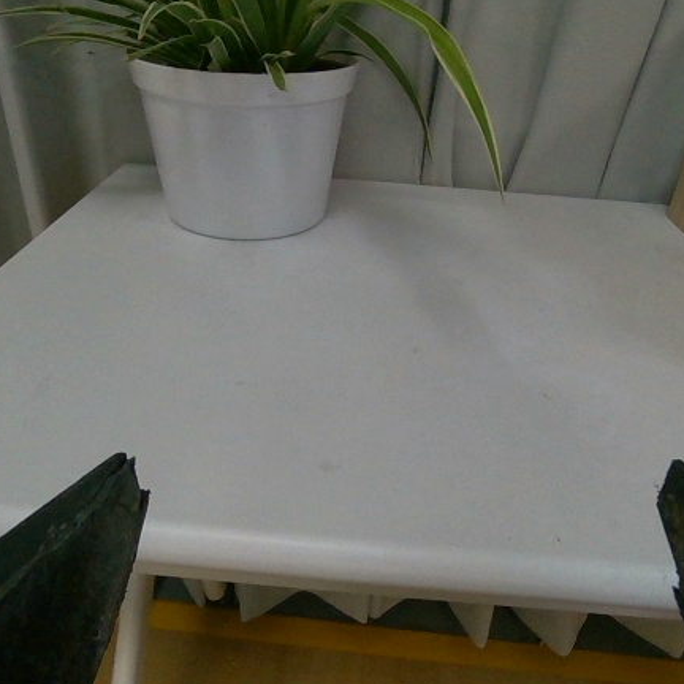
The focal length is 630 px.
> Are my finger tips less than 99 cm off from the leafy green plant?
yes
